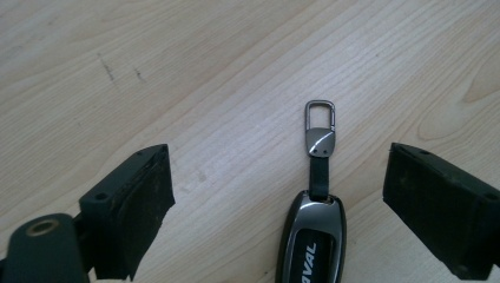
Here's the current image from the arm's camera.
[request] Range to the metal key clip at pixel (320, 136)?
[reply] around 18.1 centimetres
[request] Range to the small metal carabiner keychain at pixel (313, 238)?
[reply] around 16.1 centimetres
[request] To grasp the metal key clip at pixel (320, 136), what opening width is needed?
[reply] around 2.0 centimetres
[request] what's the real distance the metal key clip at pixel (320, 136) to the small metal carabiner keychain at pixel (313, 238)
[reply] around 6.9 centimetres
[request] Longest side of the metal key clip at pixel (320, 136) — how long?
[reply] around 4.3 centimetres
